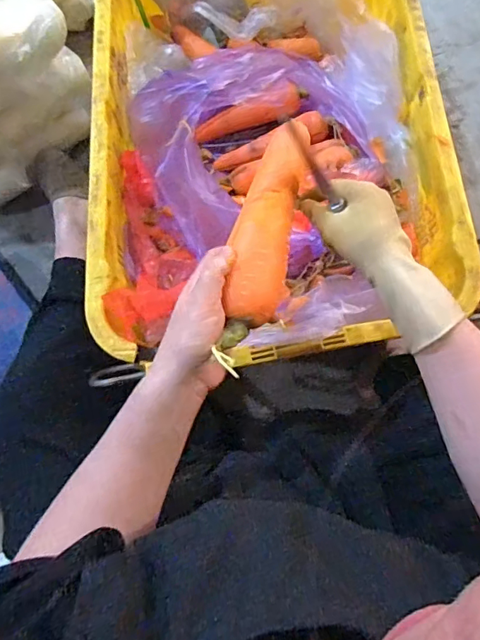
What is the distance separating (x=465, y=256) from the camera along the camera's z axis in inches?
21.00

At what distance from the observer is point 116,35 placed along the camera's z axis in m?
0.642

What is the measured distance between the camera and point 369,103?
659mm

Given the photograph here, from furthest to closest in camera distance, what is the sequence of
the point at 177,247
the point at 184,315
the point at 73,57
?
the point at 73,57 > the point at 177,247 > the point at 184,315

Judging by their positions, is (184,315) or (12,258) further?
(12,258)

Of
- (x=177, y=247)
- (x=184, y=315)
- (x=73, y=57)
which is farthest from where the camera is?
(x=73, y=57)

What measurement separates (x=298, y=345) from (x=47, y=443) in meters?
0.429

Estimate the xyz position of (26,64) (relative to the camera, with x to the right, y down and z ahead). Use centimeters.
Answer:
(-34.1, -41.9, 72.0)

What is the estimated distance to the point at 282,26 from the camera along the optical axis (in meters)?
0.776

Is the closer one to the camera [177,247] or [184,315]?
[184,315]

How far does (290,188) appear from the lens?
410mm

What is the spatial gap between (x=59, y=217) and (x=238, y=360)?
50.4 cm

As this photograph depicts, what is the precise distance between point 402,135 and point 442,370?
0.411 meters

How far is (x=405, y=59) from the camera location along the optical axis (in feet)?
2.053

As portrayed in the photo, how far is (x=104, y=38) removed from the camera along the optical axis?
61.2 cm

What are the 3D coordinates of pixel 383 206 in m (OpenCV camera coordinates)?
(0.133, -0.108, 0.405)

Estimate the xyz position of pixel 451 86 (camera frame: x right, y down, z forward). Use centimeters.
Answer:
(46.2, -51.2, 91.2)

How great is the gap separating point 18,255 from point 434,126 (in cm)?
79.0

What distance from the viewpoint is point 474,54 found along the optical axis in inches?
35.74

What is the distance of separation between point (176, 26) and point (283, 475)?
742 mm

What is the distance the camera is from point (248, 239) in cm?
39.4

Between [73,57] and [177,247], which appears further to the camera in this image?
[73,57]

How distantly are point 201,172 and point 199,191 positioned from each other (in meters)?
0.045
